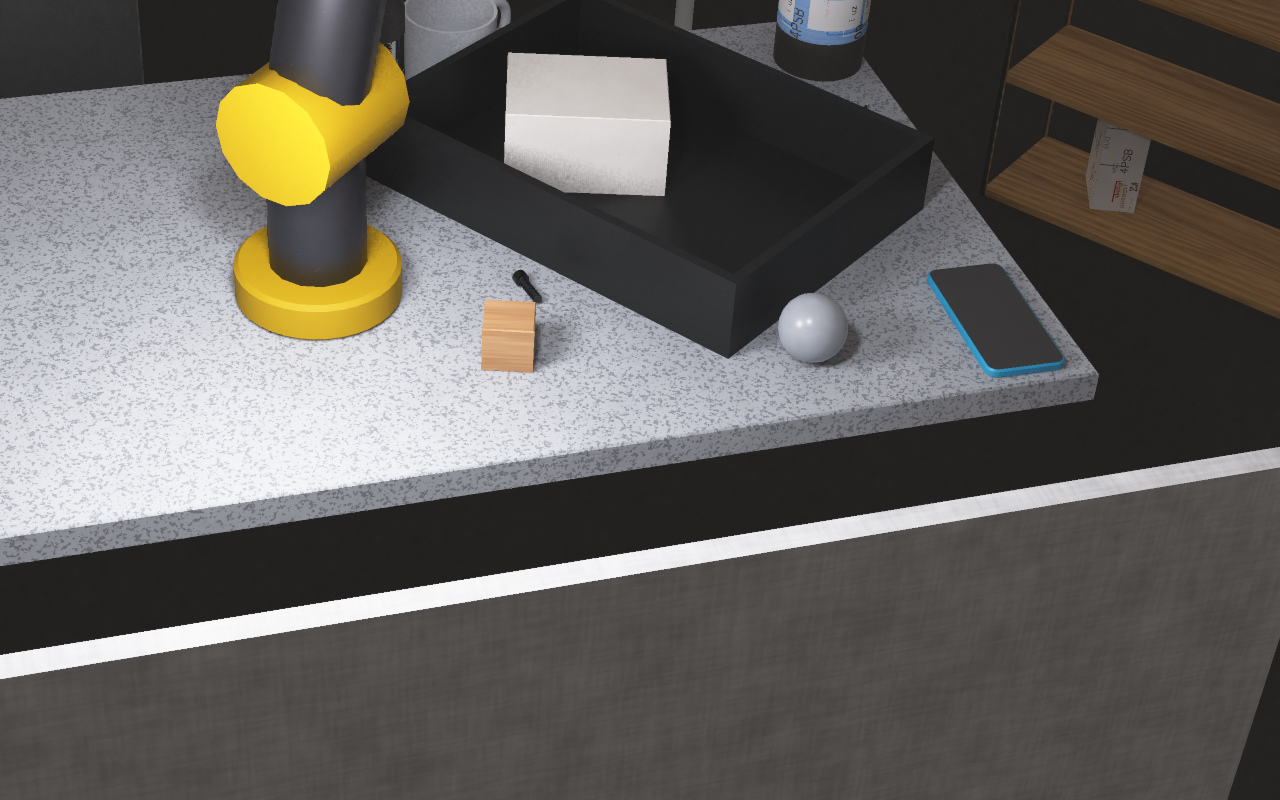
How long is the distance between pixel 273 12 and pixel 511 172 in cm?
198.0

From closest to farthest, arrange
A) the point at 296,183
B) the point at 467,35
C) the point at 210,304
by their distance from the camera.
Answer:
the point at 296,183, the point at 210,304, the point at 467,35

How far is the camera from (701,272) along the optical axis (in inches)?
73.12

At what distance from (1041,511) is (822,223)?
45.2cm

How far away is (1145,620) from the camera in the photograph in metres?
1.648

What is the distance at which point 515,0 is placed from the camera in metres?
3.894

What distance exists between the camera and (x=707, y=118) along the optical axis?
7.128 ft

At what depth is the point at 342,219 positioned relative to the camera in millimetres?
1837

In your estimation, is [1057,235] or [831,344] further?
[1057,235]

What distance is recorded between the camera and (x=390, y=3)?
78.98 inches

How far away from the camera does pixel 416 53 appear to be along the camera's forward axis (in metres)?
2.143

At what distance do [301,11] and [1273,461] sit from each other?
0.769 m

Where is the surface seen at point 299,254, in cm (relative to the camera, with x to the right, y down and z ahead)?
(-27.2, -11.6, 184.9)

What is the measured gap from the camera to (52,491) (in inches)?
67.17

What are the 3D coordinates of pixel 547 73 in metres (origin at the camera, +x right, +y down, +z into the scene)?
(-0.082, -0.291, 2.065)

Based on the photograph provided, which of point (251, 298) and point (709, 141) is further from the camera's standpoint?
point (709, 141)

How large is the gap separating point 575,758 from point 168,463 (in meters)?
0.410
